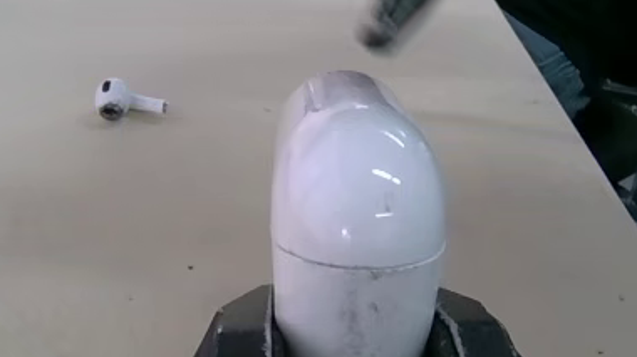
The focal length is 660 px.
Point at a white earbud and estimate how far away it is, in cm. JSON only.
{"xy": [116, 98], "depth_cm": 26.4}
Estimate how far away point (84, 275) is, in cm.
19.3
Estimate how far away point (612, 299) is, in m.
0.206
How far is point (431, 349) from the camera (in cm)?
7.9
